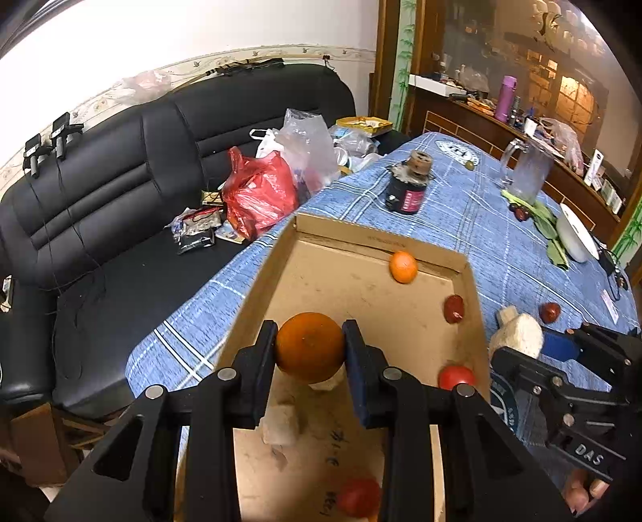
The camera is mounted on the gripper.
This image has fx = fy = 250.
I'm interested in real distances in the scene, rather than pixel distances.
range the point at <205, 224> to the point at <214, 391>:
31 in
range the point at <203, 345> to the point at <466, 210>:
17 in
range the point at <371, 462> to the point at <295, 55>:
59 in
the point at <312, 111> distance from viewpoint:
40 in
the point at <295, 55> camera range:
38 in
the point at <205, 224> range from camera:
30 in
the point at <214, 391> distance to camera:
3 in
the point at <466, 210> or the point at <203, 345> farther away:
The point at <466, 210>
